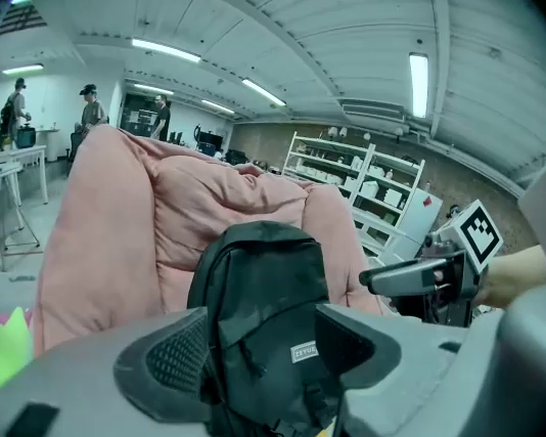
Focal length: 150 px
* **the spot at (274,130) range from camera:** 4691 mm.
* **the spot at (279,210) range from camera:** 374 mm.
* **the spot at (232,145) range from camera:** 5722 mm.
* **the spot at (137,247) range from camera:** 178 mm.
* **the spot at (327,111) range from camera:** 3530 mm.
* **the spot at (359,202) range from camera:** 3100 mm.
